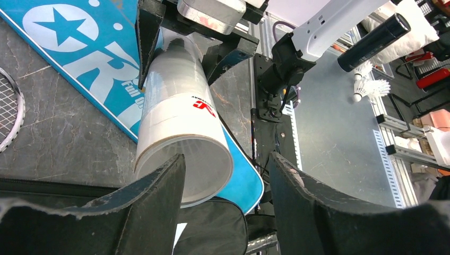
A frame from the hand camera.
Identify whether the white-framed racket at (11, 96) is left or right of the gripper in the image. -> left
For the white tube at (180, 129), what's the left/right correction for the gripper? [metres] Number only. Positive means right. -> -0.027
